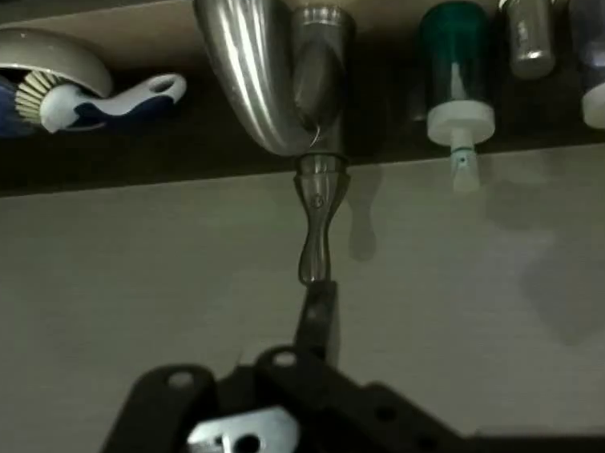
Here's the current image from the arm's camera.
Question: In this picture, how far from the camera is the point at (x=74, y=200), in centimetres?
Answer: 71.7 cm

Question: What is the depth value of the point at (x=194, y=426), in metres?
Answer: 0.103 m

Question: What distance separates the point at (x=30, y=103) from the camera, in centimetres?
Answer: 58.9 cm

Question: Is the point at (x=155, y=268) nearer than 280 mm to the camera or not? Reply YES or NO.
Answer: NO

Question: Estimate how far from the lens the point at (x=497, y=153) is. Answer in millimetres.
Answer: 561 mm

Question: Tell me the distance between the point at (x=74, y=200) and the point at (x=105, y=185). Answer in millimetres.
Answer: 50 mm

